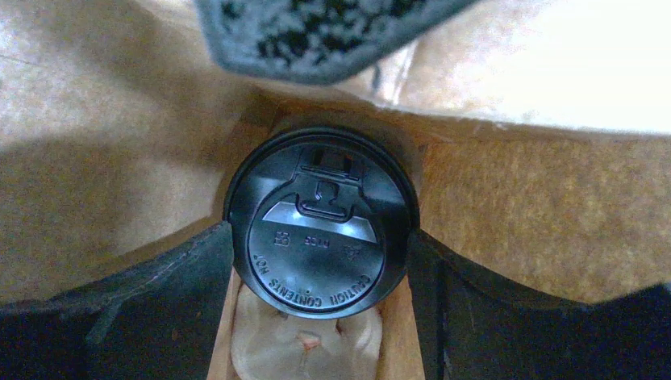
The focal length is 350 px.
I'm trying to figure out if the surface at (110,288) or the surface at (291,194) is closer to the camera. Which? surface at (110,288)
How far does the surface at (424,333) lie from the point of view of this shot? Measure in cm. 11.5
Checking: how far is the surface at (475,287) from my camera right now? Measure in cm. 7.9
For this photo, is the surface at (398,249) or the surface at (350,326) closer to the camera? surface at (398,249)
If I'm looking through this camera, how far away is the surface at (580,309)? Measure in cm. 4.2
